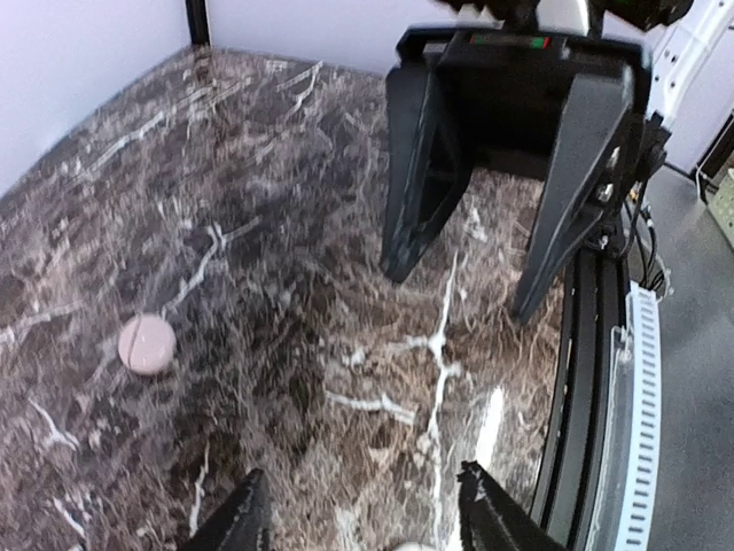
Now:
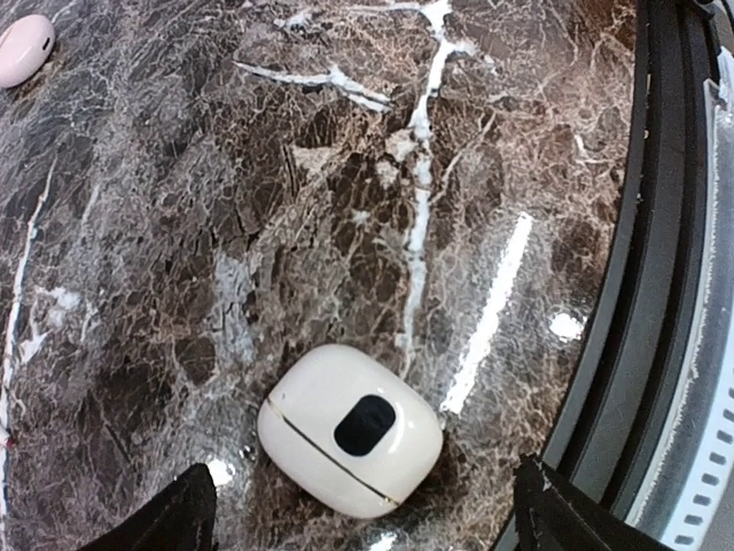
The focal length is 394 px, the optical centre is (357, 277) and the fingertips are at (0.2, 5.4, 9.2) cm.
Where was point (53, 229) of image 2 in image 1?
[219, 491]
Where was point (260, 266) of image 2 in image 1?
[360, 513]
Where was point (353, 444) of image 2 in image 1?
out of view
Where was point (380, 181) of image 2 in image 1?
[415, 465]
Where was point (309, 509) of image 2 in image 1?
out of view
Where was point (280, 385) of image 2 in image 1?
out of view
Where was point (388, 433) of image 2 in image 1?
out of view
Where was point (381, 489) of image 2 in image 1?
out of view
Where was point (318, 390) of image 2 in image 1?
out of view
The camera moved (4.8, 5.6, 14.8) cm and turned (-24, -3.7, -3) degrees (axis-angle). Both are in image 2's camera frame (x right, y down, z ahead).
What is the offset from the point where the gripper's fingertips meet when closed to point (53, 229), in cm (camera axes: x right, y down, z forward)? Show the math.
Match in image 1: (219, 491)
Lens distortion: too large to triangulate
Depth ~ 13.6 cm
Right of the camera ~ -13.3 cm
Down from the camera ~ -2.1 cm
From the fingertips = (right, down, depth) - fingertips = (-13.3, -2.1, 13.6) - (0.2, 5.4, 9.2) = (-13.5, -7.5, 4.4) cm
Would closing now pinch that exact spot? no
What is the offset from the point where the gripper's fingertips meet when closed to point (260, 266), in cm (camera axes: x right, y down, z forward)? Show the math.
Match in image 1: (360, 513)
Lens distortion: noticeable, but triangulation still works here
Without the rotation = (360, 513) rotated by (24, 3.7, 3) degrees = (377, 326)
Shift in x = 377 - 260 = 117 px
Pixels from centre = 377 - 357 = 20 px
Depth = (focal length * move right - pixels from centre * move ahead) / shift = (394 * 4.8 - 20 * 14.8) / 117 = (1891.2 - 296) / 117 = 1595.2 / 117 = 13.6 cm
Right of the camera = (x - centre x) * depth / focal length = (260 - 357) * 13.6 / 394 = -3.3 cm
Down from the camera = (y - centre y) * depth / focal length = (266 - 277) * 13.6 / 394 = -0.4 cm
From the fingertips = (right, down, depth) - fingertips = (-3.3, -0.4, 13.6) - (0.2, 5.4, 9.2) = (-3.5, -5.8, 4.4) cm
Would closing now pinch that exact spot? no
